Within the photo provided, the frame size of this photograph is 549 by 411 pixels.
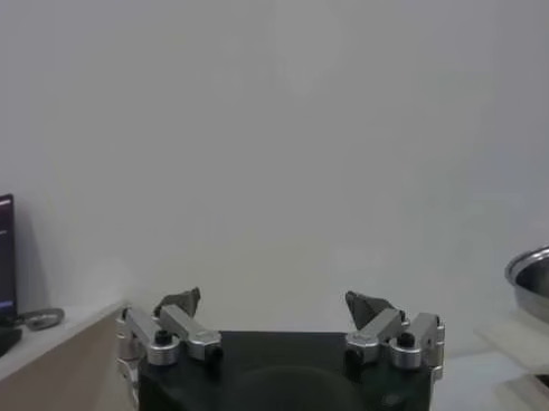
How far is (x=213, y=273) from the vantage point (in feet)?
2.295

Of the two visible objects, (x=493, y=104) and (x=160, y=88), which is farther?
(x=160, y=88)

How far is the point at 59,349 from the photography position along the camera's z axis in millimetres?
739

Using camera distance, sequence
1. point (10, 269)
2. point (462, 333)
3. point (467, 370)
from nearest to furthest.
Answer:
point (467, 370), point (462, 333), point (10, 269)

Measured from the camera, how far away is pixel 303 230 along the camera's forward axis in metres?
0.672

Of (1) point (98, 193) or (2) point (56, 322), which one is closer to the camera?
(2) point (56, 322)

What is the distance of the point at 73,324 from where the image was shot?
58.8cm

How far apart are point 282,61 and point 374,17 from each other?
0.562ft

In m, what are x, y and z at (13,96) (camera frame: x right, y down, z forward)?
(-0.540, -0.226, 0.735)

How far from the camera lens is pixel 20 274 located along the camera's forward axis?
0.754 m

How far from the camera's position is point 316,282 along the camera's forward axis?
2.213 ft

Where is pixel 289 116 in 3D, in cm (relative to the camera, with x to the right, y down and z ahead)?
(2.5, -15.9, 66.3)

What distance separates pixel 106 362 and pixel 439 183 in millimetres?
733

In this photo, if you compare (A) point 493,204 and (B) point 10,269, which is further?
(B) point 10,269

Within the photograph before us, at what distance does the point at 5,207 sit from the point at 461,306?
0.896 meters

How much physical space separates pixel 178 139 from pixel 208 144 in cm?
6.1

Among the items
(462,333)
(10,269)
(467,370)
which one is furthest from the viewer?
(10,269)

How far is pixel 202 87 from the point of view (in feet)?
2.233

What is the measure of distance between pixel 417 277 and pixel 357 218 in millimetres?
147

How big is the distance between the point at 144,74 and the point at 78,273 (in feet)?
1.385

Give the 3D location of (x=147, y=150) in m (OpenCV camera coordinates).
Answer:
(-0.247, -0.107, 0.703)

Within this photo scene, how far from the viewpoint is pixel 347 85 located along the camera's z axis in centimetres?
64.6

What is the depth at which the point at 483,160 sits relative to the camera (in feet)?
2.045
